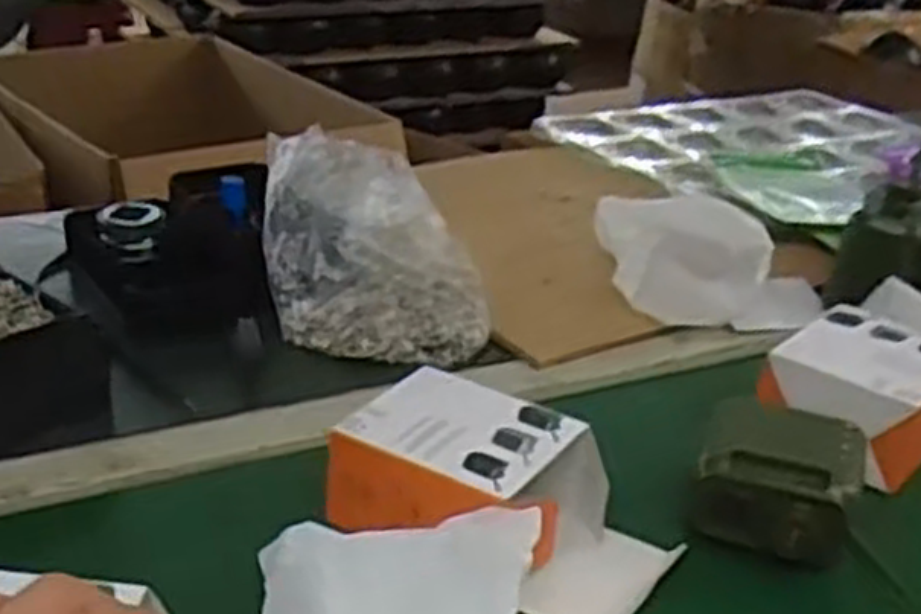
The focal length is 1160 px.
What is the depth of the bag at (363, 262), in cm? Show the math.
Opposite edges: (378, 147), (378, 362)
Physical span: about 16.1 cm
Span in the image = 362 - 147 = 215 px
Depth = focal length * physical span / span in the image = 1160 * 16.1 / 215 = 86.9 cm
